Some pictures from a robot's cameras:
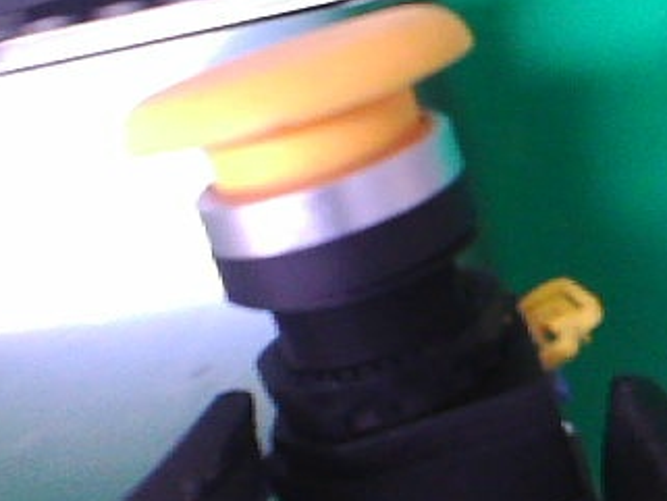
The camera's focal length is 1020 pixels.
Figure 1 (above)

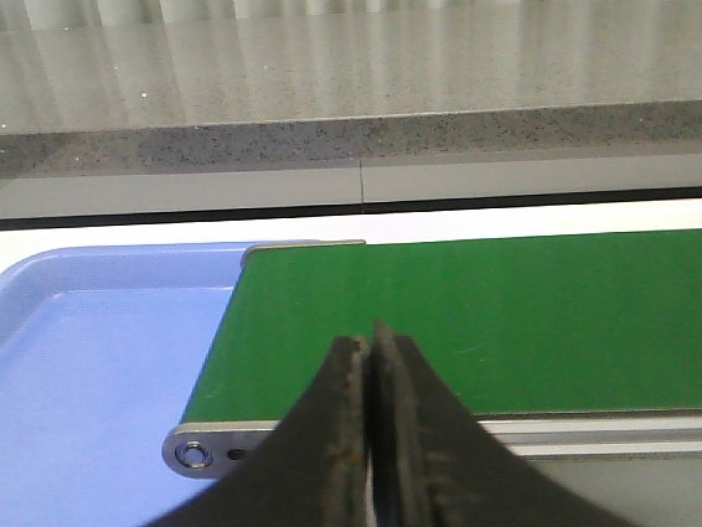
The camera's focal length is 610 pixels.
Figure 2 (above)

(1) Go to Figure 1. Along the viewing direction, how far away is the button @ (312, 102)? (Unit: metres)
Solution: 0.093 metres.
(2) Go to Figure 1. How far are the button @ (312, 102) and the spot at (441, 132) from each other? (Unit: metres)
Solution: 0.015 metres.
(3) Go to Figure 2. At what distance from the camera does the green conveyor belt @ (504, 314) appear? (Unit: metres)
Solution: 0.311 metres.
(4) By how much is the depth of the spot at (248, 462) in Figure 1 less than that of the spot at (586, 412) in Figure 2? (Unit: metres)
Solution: 0.143 metres.
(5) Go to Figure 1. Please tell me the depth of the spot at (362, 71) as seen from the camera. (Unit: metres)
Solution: 0.094 metres.
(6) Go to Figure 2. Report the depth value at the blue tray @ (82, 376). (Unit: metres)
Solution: 0.401 metres.
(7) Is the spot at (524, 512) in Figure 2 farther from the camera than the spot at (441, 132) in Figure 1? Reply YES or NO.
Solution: NO.
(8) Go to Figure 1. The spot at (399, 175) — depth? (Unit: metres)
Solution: 0.097 metres.
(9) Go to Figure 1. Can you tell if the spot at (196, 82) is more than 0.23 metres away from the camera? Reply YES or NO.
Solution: NO.
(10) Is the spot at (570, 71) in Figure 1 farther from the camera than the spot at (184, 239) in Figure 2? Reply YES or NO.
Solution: NO.
